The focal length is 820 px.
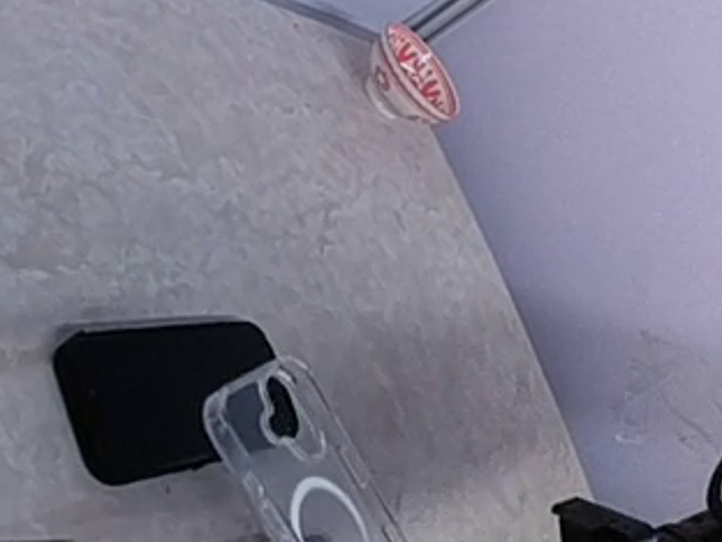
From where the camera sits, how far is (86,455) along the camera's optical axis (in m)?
0.35

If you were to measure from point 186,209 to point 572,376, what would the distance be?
1.837 ft

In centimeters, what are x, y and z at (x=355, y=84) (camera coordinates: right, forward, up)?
(-0.3, 81.0, 18.7)

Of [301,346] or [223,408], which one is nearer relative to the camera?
[223,408]

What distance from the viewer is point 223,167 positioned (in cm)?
55.6

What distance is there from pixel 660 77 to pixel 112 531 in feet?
2.48

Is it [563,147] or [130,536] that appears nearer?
[130,536]

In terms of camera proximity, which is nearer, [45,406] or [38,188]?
[45,406]

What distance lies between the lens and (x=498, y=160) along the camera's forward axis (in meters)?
0.96

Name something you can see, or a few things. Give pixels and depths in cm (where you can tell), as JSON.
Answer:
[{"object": "clear phone case", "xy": [327, 540]}, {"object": "small red-and-white dish", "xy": [415, 72], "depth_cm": 83.3}]

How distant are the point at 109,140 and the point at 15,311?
15.1 centimetres

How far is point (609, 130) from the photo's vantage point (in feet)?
2.92

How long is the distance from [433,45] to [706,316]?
46.4 centimetres

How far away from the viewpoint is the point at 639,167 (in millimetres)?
871

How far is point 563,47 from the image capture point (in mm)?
918

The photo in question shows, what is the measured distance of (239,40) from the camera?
66.4cm

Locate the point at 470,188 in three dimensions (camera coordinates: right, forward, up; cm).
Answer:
(13.3, 98.3, 9.9)

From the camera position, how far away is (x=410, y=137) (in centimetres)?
85.5
